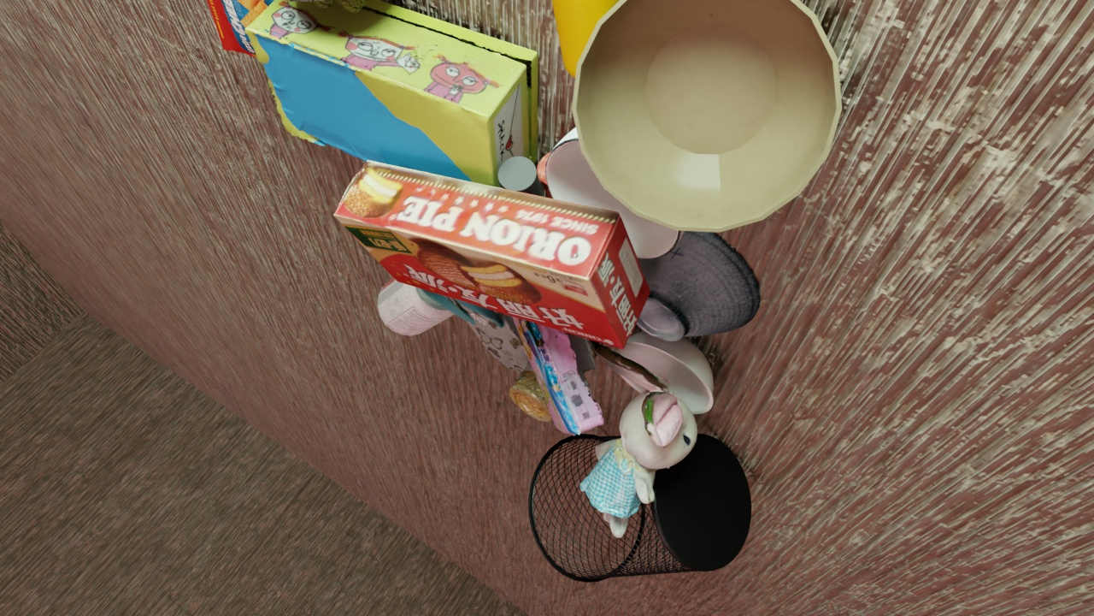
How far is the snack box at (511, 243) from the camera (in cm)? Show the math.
Endpoints: (338, 203), (649, 295)
True size ≈ 26.0 cm
Apparent size = √((649 − 338)² + (295 − 203)²) = 324 px
Focal length ≈ 780 px
Distance from the camera = focal length × true size ÷ apparent size = 780 × 26.0 ÷ 324 = 62.6 cm
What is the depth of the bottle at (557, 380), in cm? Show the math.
Endpoints: (542, 327), (583, 432)
True size ≈ 12.2 cm
Apparent size = √((583 − 542)² + (432 − 327)²) = 113 px
Distance from the camera = focal length × true size ÷ apparent size = 780 × 12.2 ÷ 113 = 84.2 cm
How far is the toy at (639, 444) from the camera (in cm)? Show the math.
Endpoints: (636, 363), (616, 538)
True size ≈ 17.2 cm
Apparent size = √((636 − 616)² + (538 − 363)²) = 176 px
Distance from the camera = focal length × true size ÷ apparent size = 780 × 17.2 ÷ 176 = 76.2 cm
